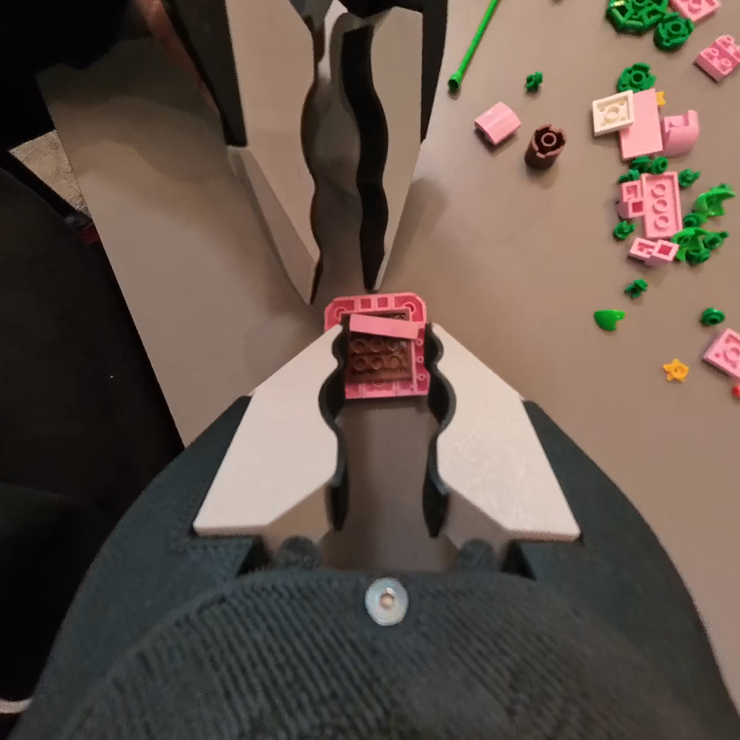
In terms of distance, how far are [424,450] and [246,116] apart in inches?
5.65

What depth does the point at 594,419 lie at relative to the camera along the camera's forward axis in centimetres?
15.7

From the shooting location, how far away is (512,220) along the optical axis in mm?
168

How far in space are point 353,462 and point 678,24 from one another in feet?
0.87

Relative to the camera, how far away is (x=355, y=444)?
172 mm

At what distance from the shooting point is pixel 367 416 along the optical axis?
0.563ft

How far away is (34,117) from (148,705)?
337 mm

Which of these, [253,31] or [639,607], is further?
[253,31]

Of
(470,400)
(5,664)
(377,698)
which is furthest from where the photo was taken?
(5,664)

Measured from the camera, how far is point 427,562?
16.3 centimetres

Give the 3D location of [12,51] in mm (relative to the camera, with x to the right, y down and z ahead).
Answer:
(-189, -170, 192)

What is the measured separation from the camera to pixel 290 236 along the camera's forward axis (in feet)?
0.43

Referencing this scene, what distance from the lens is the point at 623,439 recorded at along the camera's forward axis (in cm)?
15.4

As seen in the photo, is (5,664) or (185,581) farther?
(5,664)

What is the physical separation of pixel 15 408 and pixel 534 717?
20.4 centimetres

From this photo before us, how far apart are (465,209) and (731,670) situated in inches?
9.03

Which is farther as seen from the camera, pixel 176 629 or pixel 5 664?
pixel 5 664

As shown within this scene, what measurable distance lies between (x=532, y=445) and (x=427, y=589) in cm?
4.1

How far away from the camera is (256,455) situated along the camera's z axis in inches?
3.11

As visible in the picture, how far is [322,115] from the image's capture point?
0.612 feet

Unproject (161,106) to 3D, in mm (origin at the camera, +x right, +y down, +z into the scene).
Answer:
(-116, -149, 200)

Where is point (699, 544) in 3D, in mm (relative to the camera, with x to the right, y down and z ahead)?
(142, 75, 146)

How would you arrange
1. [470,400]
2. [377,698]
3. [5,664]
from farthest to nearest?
[5,664]
[470,400]
[377,698]
